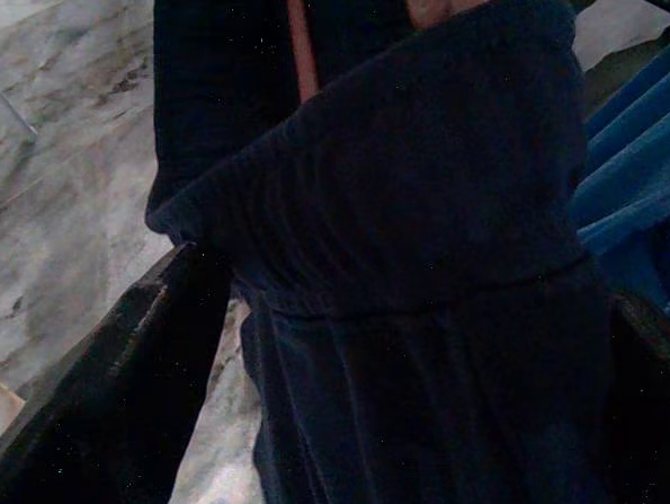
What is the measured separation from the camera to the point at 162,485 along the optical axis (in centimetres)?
7.2

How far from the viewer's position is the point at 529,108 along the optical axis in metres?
0.063

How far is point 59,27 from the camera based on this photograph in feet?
3.077

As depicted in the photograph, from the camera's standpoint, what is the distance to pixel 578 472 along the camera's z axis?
0.230 ft

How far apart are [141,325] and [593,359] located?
0.067 metres

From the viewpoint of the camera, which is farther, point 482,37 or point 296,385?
point 296,385

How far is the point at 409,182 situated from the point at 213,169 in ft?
0.124

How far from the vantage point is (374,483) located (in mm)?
85

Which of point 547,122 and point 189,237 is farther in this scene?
point 189,237

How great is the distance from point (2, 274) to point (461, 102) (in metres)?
0.880

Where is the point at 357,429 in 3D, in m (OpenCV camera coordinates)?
(0.004, 0.033, 0.086)

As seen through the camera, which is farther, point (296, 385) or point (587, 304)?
point (296, 385)

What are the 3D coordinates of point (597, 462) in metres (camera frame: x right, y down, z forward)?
(0.040, 0.032, 0.070)

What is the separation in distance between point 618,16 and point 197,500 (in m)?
1.105

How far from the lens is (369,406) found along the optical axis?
3.24 inches

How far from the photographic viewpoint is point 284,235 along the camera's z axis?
8.8 centimetres

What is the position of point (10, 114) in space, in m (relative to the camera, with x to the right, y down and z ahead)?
(-0.557, -0.236, 0.781)

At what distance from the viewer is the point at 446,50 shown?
62 millimetres

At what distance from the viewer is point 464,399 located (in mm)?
72

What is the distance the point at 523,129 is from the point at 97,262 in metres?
0.846

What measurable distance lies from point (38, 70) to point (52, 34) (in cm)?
9.4
